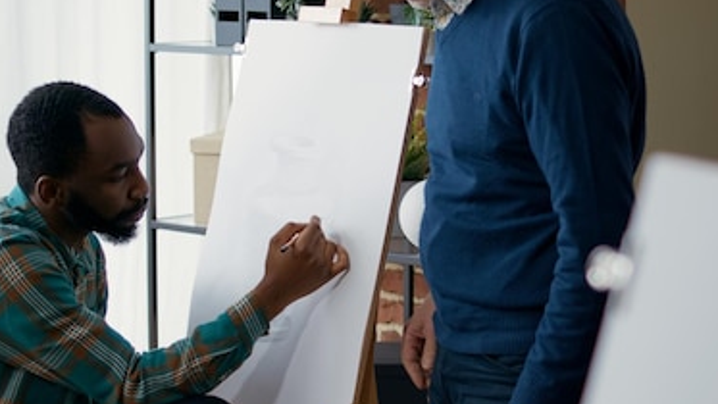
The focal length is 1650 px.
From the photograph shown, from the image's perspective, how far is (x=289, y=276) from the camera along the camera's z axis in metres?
2.52

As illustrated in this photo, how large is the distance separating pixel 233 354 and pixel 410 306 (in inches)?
36.1

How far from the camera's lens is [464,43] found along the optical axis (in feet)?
6.57

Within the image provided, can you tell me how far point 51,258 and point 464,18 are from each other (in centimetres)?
82

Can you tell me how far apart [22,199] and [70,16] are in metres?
2.15

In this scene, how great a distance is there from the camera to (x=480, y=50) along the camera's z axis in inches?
77.6

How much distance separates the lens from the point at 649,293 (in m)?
0.96

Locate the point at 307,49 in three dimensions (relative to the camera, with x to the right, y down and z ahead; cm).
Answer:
(-8, -25, 264)

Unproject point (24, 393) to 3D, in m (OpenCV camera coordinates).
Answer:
(-0.50, 0.29, 2.49)

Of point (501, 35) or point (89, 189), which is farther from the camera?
point (89, 189)

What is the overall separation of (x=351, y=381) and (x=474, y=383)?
1.46 feet

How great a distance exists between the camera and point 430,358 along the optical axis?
234 centimetres

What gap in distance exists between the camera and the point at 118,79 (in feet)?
15.3

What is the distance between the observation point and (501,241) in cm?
202

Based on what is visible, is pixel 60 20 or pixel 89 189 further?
pixel 60 20

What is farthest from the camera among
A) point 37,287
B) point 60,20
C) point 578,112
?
point 60,20

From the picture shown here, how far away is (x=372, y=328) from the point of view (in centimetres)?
250

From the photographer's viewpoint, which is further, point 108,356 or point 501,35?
point 108,356

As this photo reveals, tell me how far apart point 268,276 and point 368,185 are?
0.21 m

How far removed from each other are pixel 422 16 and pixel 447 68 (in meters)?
0.92

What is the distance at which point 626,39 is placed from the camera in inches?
76.1

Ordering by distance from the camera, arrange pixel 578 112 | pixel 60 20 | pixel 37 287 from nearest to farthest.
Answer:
pixel 578 112 < pixel 37 287 < pixel 60 20

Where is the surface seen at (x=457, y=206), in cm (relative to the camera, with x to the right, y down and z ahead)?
(12, 1, 204)
